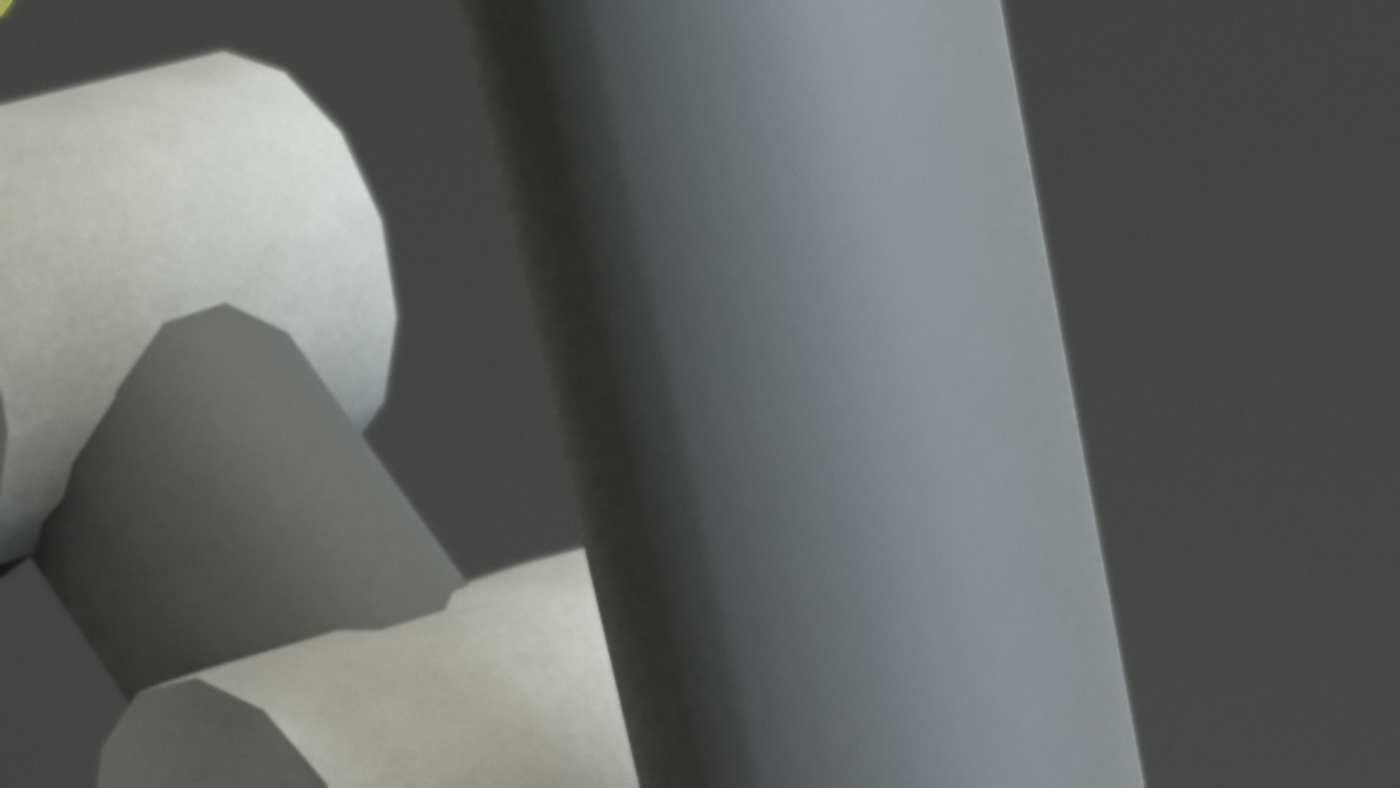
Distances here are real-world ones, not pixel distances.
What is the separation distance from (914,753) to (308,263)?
0.254m

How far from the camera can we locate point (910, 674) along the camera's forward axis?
0.822 m

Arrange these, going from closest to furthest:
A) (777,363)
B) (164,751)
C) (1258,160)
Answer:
(777,363), (164,751), (1258,160)

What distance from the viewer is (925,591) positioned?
0.816 metres

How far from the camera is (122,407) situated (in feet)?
3.325

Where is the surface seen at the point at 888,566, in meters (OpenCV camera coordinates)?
(0.028, 0.026, 0.813)

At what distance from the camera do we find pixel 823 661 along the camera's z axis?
32.26 inches

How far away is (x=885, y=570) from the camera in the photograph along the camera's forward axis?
814mm

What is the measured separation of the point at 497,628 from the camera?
3.263 ft

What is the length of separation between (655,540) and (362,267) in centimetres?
24.3

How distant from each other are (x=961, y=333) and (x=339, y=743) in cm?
19.7

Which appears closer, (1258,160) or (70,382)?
(70,382)

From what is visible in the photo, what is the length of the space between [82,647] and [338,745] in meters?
0.610

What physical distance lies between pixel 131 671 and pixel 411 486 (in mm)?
665

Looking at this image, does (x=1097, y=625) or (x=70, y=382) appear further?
(x=70, y=382)

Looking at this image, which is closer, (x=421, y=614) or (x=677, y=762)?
(x=677, y=762)

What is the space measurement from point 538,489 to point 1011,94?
87.4cm

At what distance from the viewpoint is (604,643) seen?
1000 millimetres

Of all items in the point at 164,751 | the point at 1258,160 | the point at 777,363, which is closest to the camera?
the point at 777,363

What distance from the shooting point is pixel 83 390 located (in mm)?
1010

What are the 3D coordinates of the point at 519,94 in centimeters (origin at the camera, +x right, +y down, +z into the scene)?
(-2.6, -4.4, 79.4)

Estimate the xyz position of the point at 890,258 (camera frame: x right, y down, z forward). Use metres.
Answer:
(0.028, -0.020, 0.793)

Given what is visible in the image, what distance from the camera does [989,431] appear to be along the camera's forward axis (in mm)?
814
